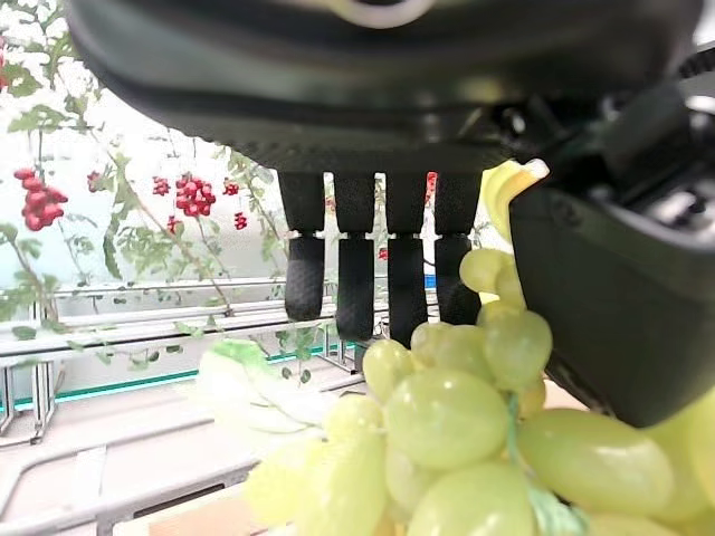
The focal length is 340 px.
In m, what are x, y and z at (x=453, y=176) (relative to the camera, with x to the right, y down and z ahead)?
(0.027, -0.035, 0.115)

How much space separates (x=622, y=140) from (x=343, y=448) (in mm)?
106

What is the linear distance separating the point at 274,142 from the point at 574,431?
88 millimetres

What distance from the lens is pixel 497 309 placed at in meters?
0.100

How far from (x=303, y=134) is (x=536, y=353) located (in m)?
0.069

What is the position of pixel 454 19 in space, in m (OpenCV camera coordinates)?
(0.011, -0.034, 0.045)

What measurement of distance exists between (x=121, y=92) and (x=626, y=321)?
0.098 m

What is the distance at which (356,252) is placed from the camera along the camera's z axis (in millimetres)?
142

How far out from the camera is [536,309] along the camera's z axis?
0.272 ft

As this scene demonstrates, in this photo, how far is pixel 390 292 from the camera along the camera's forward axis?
0.471 ft

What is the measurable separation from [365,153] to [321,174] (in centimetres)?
5.6

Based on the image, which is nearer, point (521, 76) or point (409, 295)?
point (521, 76)

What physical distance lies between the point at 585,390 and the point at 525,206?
4.6 centimetres

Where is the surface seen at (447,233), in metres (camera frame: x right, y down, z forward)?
(0.030, -0.018, 0.137)

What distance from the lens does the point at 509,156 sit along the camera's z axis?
0.232 feet

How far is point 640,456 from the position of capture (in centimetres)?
7.1

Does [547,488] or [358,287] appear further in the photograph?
[358,287]

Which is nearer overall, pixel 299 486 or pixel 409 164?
pixel 409 164

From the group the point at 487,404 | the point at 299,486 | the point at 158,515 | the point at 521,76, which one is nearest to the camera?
the point at 521,76

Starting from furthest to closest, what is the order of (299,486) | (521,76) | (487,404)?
(299,486) > (487,404) > (521,76)

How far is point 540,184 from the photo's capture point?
7.0 centimetres

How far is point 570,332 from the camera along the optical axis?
3.03 inches

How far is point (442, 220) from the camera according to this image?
13.3cm
